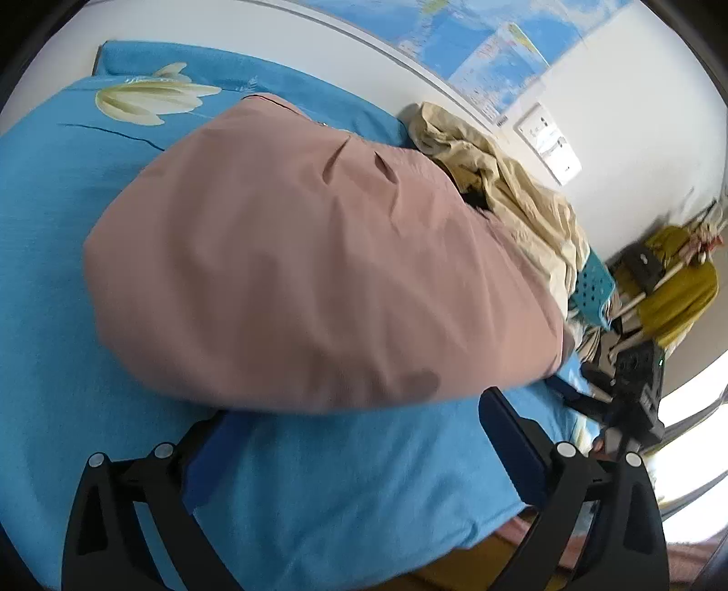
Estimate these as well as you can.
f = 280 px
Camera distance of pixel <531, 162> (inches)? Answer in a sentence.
Looking through the camera, pixel <531, 162> is about 19.7 in away.
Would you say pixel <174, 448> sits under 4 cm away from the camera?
no
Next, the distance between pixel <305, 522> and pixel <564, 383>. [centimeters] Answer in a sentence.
A straight line from pixel <305, 522> to pixel <564, 383> would be 31.0 cm long.
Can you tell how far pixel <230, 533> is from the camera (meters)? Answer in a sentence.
Measured from the camera, pixel <230, 533> is 0.078 m away.
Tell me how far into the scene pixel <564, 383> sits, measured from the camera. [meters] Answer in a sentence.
The z-distance from the camera to pixel <564, 383> is 0.261 m.
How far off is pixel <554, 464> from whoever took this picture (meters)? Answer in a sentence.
Pixel <554, 464> sits 0.059 m from the camera.
